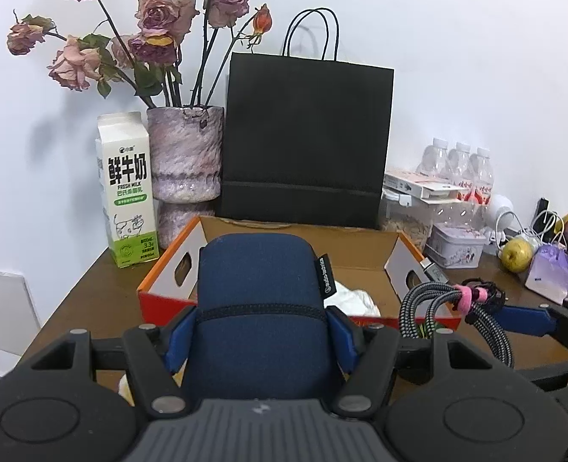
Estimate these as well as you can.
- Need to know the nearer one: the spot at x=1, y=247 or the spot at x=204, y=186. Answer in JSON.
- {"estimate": "spot at x=204, y=186"}
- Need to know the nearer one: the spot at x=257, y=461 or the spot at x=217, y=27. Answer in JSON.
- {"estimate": "spot at x=257, y=461"}
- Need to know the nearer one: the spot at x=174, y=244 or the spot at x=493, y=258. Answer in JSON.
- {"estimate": "spot at x=174, y=244"}
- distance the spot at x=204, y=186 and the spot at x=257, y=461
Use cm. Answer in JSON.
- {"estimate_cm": 45.4}
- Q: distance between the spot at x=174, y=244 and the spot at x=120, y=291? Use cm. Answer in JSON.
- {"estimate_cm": 11.1}
